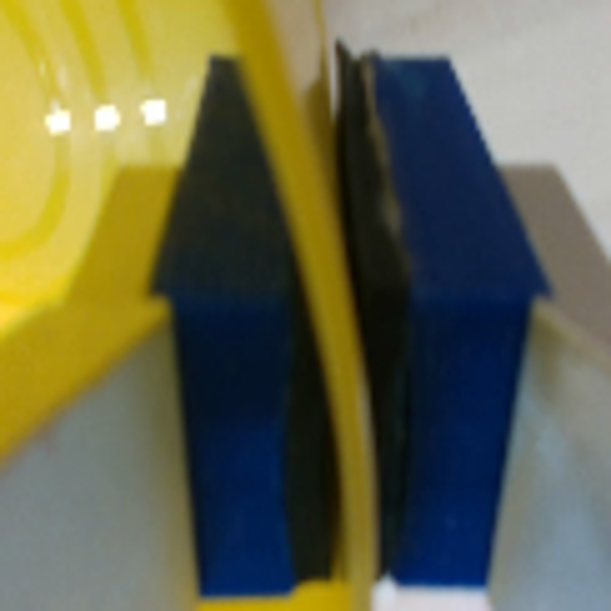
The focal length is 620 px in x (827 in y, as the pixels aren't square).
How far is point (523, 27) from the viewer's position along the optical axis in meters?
0.12

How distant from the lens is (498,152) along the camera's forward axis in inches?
5.10

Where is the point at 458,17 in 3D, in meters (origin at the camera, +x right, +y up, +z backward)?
(0.028, 0.040, -0.115)

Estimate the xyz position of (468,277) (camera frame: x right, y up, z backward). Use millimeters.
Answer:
(15, 2, -59)

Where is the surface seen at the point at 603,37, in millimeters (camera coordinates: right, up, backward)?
(56, 38, -118)

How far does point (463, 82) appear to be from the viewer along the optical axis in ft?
0.40

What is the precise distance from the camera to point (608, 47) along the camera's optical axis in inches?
4.68

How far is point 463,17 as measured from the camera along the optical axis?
0.12 meters

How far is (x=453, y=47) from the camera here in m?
0.12

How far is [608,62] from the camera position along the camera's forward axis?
4.74 inches

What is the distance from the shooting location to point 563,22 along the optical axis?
0.381 feet

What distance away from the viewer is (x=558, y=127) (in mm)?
127
